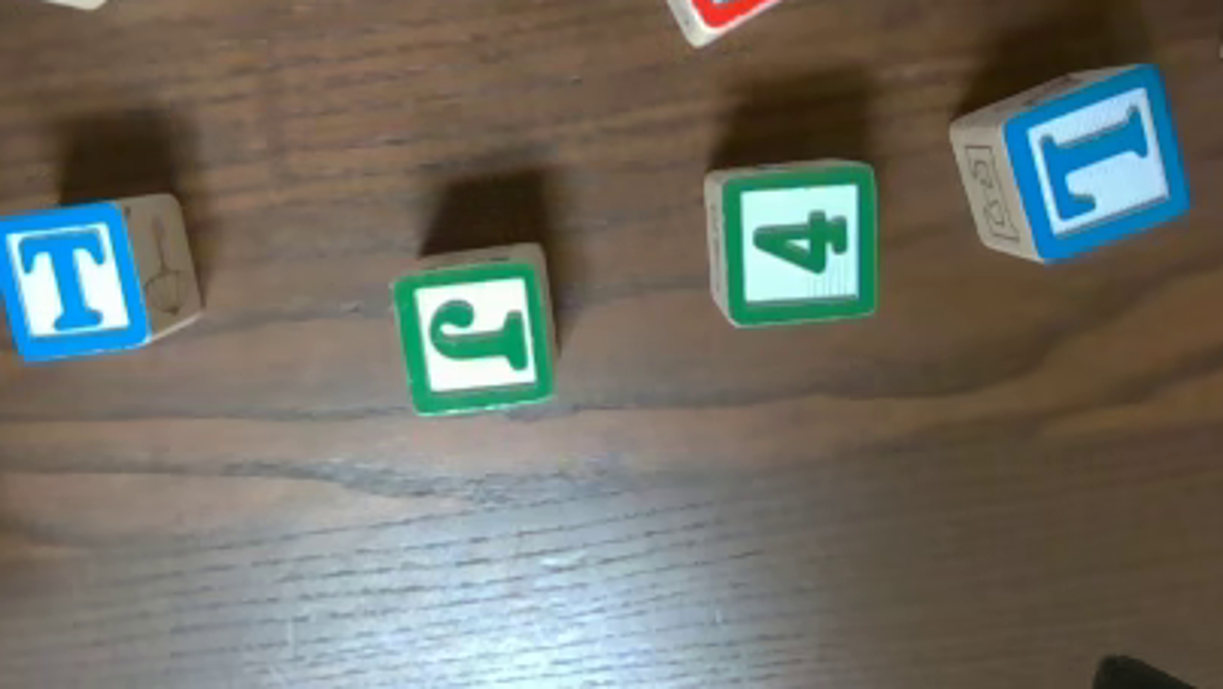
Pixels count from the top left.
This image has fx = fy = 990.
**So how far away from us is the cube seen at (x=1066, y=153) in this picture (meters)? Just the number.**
0.189

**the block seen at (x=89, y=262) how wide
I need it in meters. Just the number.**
0.038

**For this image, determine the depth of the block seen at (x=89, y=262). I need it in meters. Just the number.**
0.203

